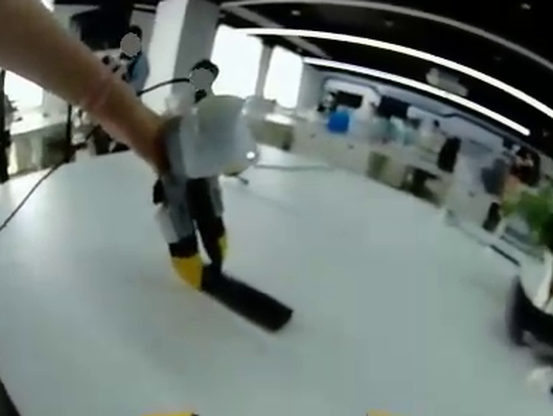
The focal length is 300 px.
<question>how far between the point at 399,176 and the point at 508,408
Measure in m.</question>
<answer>around 3.427 m</answer>
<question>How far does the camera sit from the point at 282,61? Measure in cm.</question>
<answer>around 497.5 cm</answer>
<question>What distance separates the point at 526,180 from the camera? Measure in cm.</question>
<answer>around 231.4 cm</answer>
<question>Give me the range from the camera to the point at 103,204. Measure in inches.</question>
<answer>around 19.5 in</answer>
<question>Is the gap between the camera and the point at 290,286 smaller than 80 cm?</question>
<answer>yes</answer>
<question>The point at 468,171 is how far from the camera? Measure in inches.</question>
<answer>around 105.5 in</answer>
